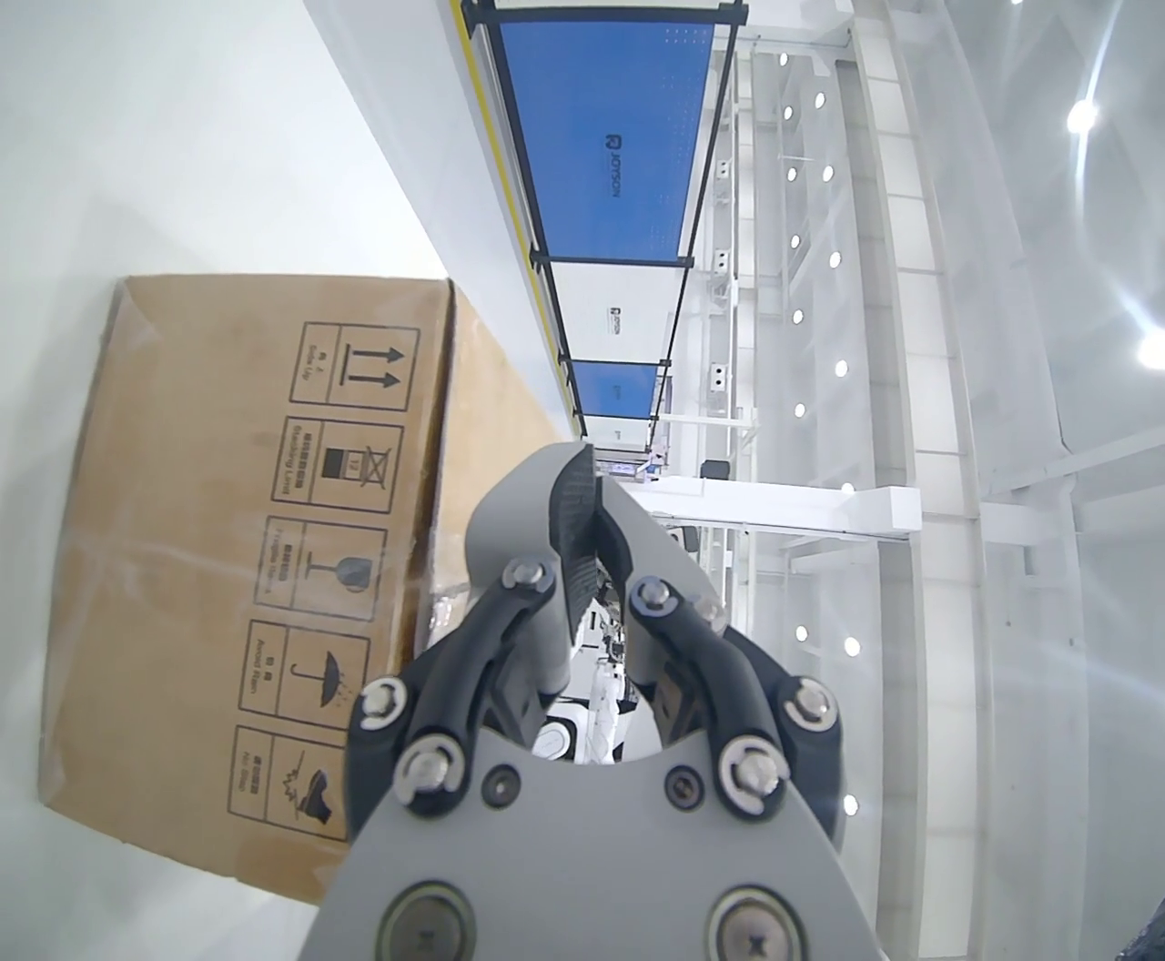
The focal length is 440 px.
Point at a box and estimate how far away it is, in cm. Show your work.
Location: (288, 451)
Endpoints: (208, 869), (362, 277)
Apparent span = √((362 - 208)² + (869 - 277)²) = 612 px
True span ≈ 23.9 cm
Depth = focal length · true span / apparent span = 440 · 23.9 / 612 = 17.2 cm
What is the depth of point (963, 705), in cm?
655.5
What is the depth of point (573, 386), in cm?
512.6
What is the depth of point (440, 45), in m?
1.521
